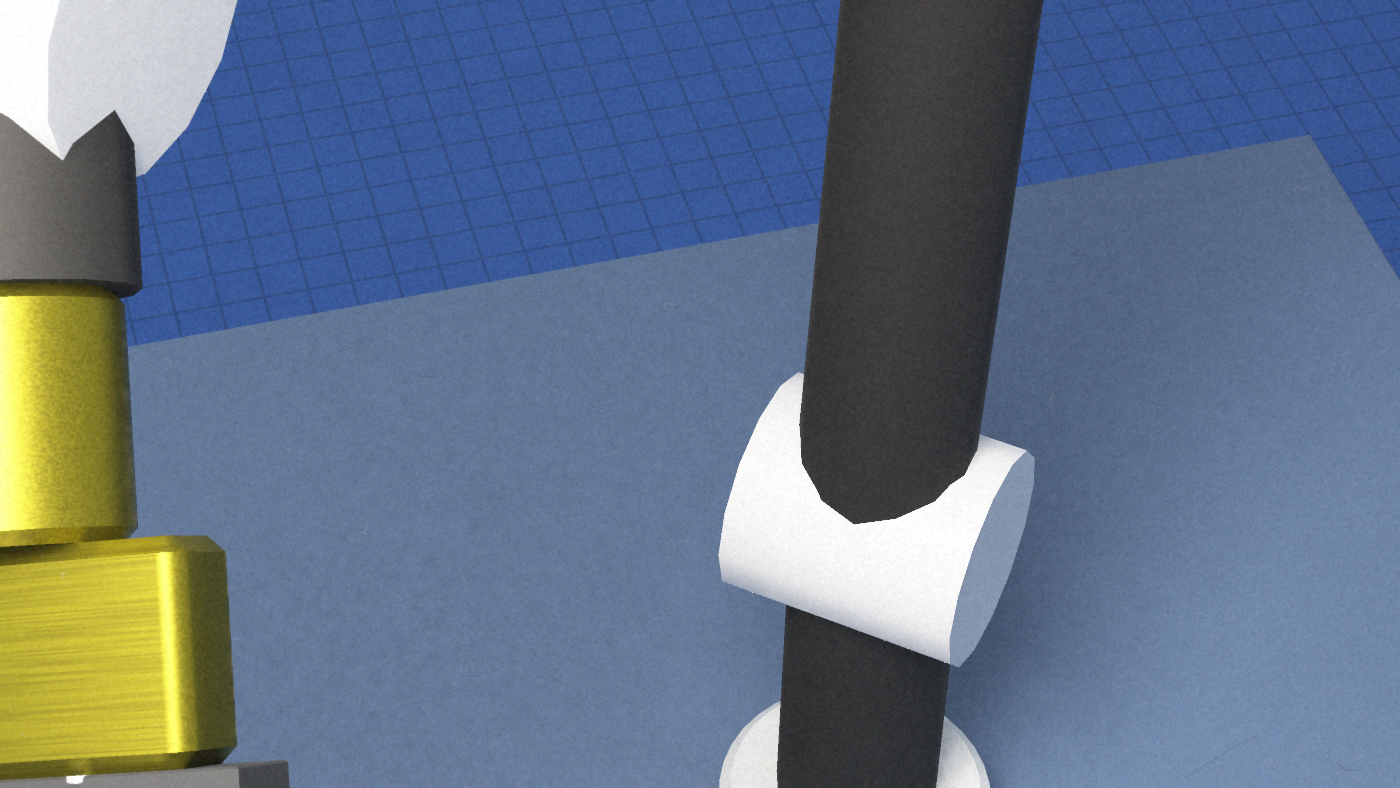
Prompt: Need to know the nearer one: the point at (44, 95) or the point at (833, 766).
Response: The point at (44, 95) is nearer the lens.

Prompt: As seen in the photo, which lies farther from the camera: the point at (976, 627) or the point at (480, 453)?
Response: The point at (480, 453) is more distant.

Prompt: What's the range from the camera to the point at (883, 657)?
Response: 42.0 in or so.

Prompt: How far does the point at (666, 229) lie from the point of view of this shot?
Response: The depth is 101.1 in.

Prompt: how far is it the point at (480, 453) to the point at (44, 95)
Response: I get 27.5 in.

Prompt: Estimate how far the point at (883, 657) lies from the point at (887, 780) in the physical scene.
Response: Around 2.7 in.

